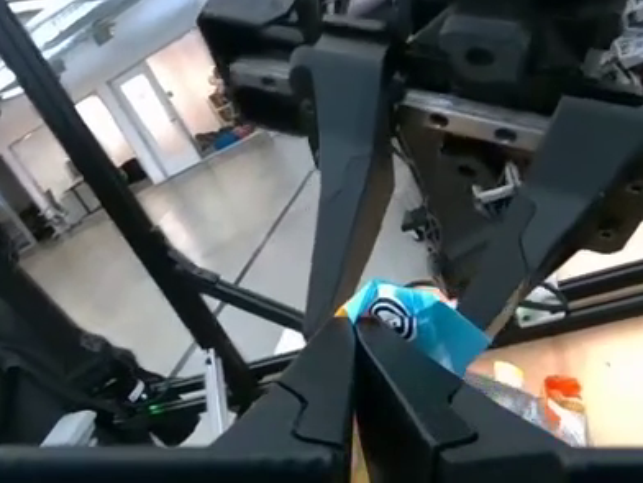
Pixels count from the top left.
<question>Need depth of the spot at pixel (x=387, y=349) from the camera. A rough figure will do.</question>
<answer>approx. 9 cm</answer>
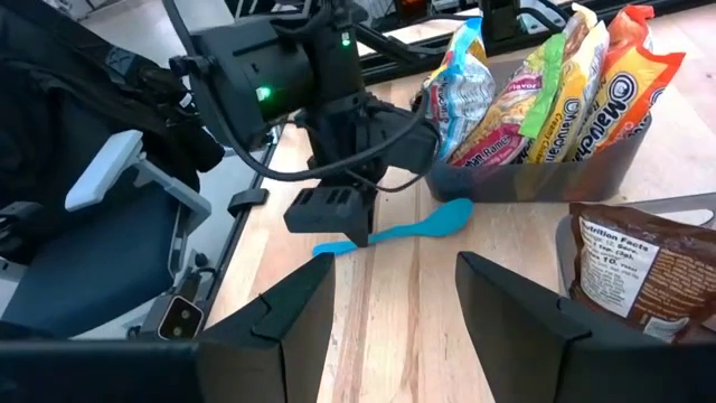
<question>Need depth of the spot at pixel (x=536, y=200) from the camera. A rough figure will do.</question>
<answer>approx. 35 cm</answer>
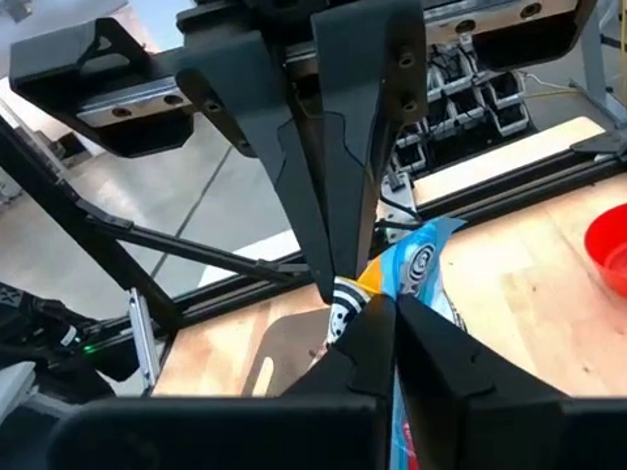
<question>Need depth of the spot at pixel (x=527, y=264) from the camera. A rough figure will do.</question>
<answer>approx. 48 cm</answer>
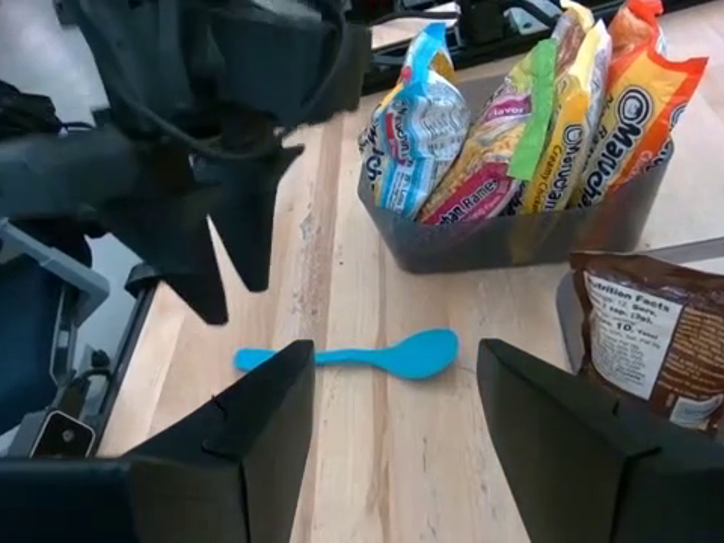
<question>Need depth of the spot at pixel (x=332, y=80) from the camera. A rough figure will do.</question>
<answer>approx. 18 cm</answer>
